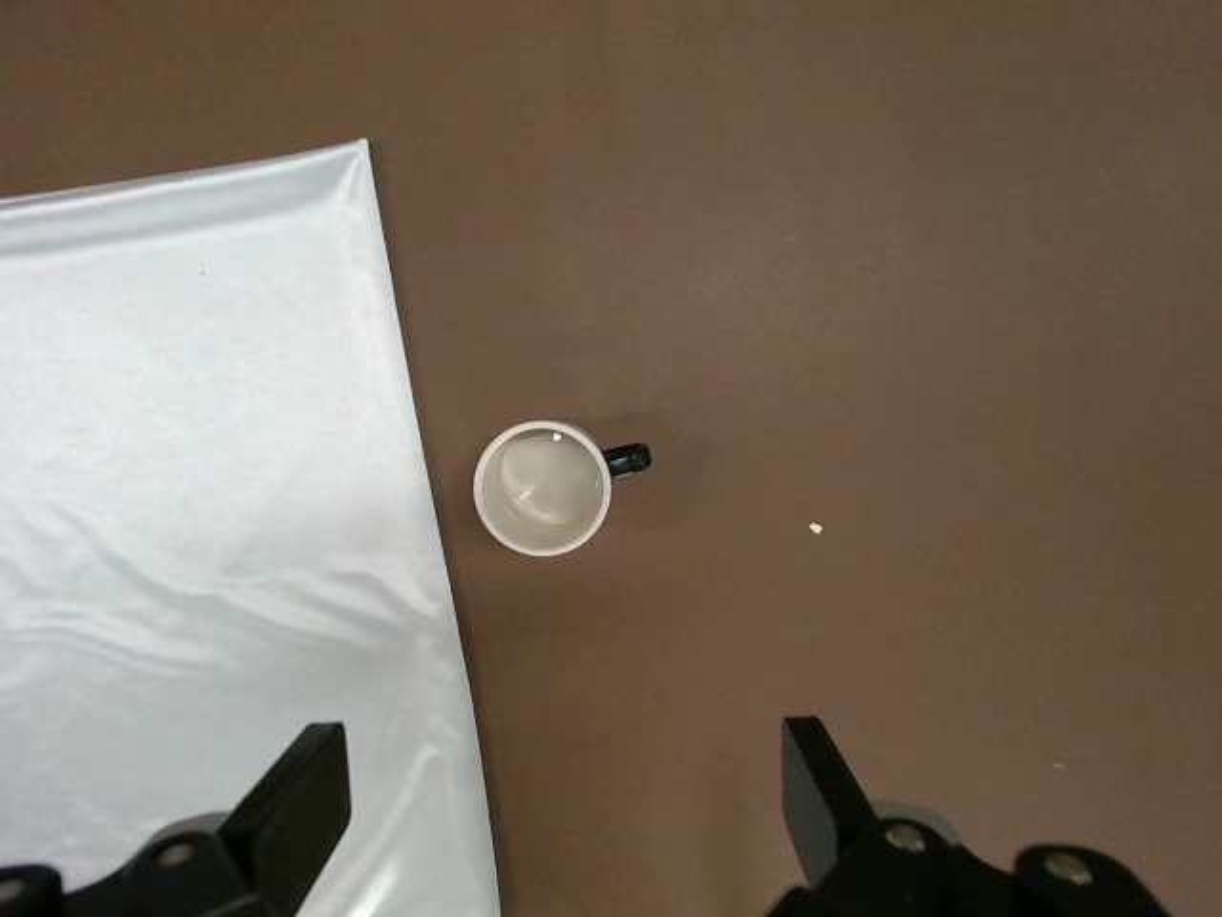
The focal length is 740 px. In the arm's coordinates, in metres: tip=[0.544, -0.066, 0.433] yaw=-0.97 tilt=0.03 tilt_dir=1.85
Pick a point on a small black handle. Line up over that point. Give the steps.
Small black handle: at (625, 459)
Going straight down, the gripper lands at: (610, 493)
Offset right in the picture ≈ 0.010 m
Offset up in the picture ≈ 0.021 m
Picture right, in the arm's axes = (cos(yaw), sin(yaw)) = (cos(-0.97), sin(-0.97)) = (0.565, -0.825)
Picture up, in the arm's axes = (-sin(yaw), cos(yaw)) = (0.825, 0.565)
Move = offset right * picture right + offset up * picture up = 0.010 * (0.565, -0.825) + 0.021 * (0.825, 0.565) = (0.023, 0.004) m
New position = tip + move = (0.544, -0.066) + (0.023, 0.004) = (0.567, -0.062) m
Distance to move = sqrt(0.023^2 + 0.004^2) = 0.023 m
Already lined up (within 0.02 m)? 0.023 >= 0.02, so no
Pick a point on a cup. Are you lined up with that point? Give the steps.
Cup: at (545, 476)
Going straight down, the gripper lands at: (610, 493)
Offset right in the picture ≈ -0.056 m
Offset up in the picture ≈ 0.002 m
Picture right, in the arm's axes = (cos(yaw), sin(yaw)) = (cos(-0.97), sin(-0.97)) = (0.565, -0.825)
Picture up, in the arm's axes = (-sin(yaw), cos(yaw)) = (0.825, 0.565)
Move = offset right * picture right + offset up * picture up = -0.056 * (0.565, -0.825) + 0.002 * (0.825, 0.565) = (-0.030, 0.047) m
New position = tip + move = (0.544, -0.066) + (-0.030, 0.047) = (0.514, -0.019) m
Distance to move = sqrt((-0.030)^2 + 0.047^2) = 0.056 m
Lined up (within 0.02 m)? 0.056 >= 0.02, so no
